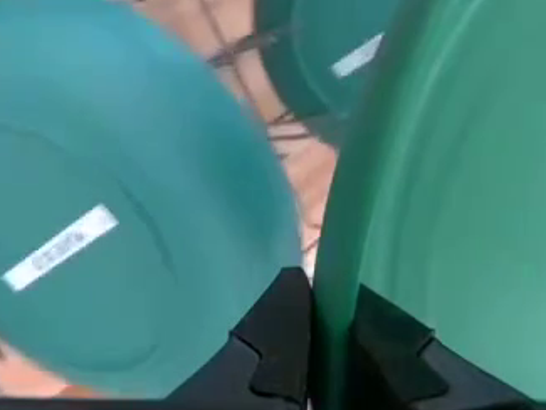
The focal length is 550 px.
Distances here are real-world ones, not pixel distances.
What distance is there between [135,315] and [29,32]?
145 mm

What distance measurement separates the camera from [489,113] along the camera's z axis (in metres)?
0.12

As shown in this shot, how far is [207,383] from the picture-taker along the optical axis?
0.06 metres

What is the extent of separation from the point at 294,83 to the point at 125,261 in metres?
0.24

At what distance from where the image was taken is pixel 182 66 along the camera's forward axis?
224 mm

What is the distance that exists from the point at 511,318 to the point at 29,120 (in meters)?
0.20

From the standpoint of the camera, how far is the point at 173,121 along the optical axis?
0.729 feet

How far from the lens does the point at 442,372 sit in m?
0.06

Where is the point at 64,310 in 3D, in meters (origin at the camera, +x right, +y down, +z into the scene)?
(-0.117, 0.059, 0.302)

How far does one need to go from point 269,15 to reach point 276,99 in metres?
0.14

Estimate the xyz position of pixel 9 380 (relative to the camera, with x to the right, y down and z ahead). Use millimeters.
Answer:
(-207, 138, 422)

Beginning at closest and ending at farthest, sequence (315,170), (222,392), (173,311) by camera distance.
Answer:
(222,392) < (173,311) < (315,170)

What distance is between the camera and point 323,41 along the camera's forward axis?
42.1 centimetres

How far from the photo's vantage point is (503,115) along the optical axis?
0.13 meters

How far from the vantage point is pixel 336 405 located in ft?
0.27

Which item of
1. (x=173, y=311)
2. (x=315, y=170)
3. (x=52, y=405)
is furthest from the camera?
(x=315, y=170)

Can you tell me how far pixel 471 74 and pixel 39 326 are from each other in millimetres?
287

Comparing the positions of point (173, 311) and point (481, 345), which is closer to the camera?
point (481, 345)

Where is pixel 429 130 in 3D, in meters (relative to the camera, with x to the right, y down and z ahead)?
(0.033, -0.016, 0.117)

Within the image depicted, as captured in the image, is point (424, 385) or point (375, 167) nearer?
point (424, 385)

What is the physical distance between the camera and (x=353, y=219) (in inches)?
3.34

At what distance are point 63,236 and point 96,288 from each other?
0.03 m

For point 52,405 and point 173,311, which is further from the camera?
point 173,311
